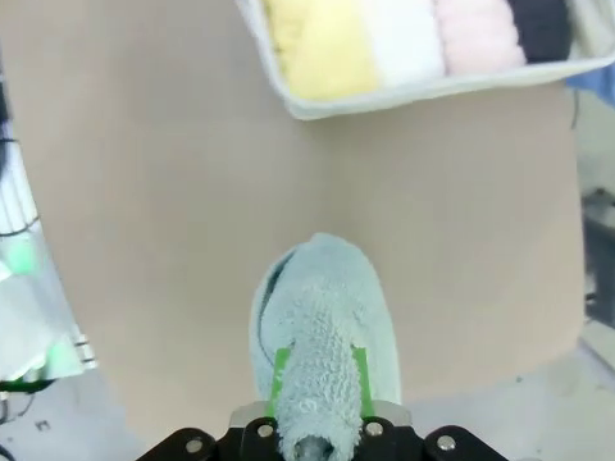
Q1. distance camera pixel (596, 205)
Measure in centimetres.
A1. About 136.1cm.

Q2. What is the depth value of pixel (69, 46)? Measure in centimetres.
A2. 42.2cm, roughly.

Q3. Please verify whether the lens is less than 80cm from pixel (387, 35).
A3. Yes

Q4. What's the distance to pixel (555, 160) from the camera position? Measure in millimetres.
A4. 458mm.

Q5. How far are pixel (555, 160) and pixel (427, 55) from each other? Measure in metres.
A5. Estimated: 0.209m.

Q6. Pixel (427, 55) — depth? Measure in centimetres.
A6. Roughly 36.1cm from the viewpoint.

